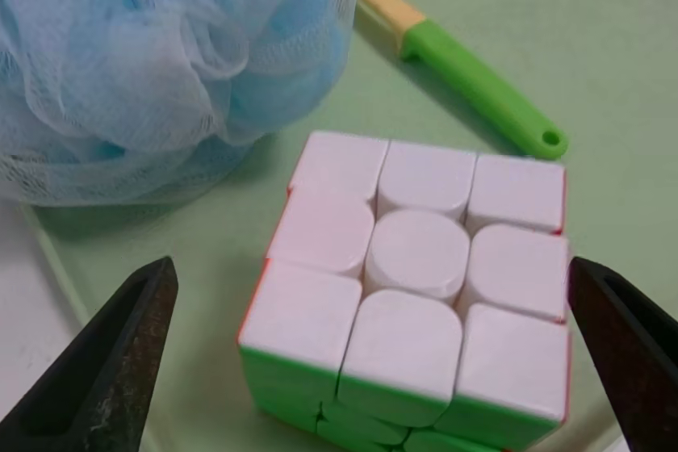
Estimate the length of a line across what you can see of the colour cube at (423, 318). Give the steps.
Actual size ≈ 5.6 cm
Endpoints: (254, 295), (569, 338)
Apparent size = sqrt((569 - 254)^2 + (338 - 295)^2) = 318 px
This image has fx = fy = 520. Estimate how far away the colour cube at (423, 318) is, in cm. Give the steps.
Distance from the camera = focal length * actual size / apparent size = 520 * 5.6 / 318 = 9.2 cm
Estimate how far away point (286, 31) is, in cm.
12.3
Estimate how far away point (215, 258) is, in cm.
16.4
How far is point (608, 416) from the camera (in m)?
0.139
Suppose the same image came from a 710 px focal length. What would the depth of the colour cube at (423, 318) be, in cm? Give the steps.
Distance from the camera = focal length * actual size / apparent size = 710 * 5.6 / 318 = 12.5 cm
